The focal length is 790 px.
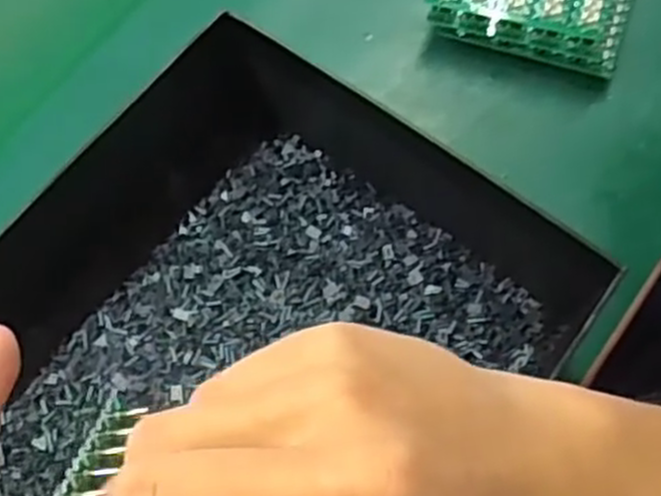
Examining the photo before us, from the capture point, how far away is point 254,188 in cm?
34.3

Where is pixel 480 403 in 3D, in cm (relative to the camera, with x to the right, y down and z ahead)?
(3.5, 3.6, 18.2)

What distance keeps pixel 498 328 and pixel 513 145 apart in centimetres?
11.2

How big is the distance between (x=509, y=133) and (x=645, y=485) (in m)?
0.232

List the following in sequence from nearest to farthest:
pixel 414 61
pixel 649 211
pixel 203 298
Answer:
1. pixel 203 298
2. pixel 649 211
3. pixel 414 61

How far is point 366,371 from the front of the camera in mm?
168

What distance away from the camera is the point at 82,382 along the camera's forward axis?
0.306 metres

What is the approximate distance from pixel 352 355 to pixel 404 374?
0.013 meters

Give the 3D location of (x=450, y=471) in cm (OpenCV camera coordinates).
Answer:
(2.3, 4.4, 15.4)

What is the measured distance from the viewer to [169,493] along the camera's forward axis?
143mm

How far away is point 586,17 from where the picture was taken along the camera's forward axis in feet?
1.298

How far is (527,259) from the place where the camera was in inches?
12.98

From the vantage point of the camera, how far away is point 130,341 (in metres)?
0.312

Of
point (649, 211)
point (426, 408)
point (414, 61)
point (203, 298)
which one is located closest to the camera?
point (426, 408)

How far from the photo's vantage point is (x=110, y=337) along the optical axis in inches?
12.36

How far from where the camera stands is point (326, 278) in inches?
12.73

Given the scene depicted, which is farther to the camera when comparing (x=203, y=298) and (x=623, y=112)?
(x=623, y=112)

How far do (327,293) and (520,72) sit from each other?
0.172 metres

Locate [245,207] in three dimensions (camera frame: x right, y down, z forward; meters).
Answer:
(-0.036, -0.017, 0.339)

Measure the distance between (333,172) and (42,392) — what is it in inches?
5.87

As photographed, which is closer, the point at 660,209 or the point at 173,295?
the point at 173,295

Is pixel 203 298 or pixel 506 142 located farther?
pixel 506 142

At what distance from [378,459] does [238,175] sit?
8.71 inches
